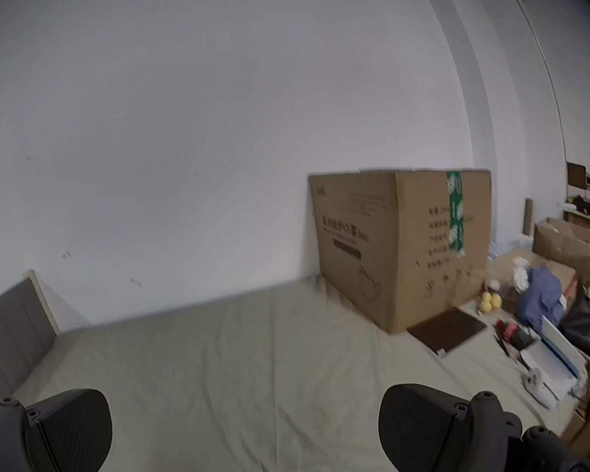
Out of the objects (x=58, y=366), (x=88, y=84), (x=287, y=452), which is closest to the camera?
(x=287, y=452)

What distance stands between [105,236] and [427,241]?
1.28 metres

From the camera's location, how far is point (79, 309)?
88.6 centimetres

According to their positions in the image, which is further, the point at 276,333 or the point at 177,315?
the point at 177,315

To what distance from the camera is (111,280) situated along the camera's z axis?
36.87 inches

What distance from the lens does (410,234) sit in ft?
2.18

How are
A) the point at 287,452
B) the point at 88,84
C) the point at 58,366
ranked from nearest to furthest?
the point at 287,452
the point at 58,366
the point at 88,84

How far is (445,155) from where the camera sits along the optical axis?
1.46 meters

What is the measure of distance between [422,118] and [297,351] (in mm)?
1515

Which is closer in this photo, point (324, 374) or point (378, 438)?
point (378, 438)

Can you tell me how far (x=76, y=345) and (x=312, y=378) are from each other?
1.05 m

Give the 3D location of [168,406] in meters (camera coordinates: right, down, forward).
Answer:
(-0.319, 0.448, 0.476)

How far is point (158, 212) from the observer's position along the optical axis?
0.97 metres

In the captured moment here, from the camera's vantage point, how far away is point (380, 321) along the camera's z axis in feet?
2.58

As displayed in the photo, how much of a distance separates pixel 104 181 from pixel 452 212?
1363mm

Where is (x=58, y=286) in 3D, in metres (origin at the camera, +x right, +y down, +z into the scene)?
(-1.195, 0.222, 0.828)

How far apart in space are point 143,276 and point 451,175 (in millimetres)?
1305

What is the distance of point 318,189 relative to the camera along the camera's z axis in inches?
43.73

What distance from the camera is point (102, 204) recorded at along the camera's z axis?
0.87 meters

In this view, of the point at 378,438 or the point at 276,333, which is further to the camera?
the point at 276,333

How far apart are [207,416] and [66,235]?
3.484ft

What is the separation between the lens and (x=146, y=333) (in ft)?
2.76

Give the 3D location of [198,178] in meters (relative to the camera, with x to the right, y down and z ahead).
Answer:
(-0.416, -0.263, 1.010)
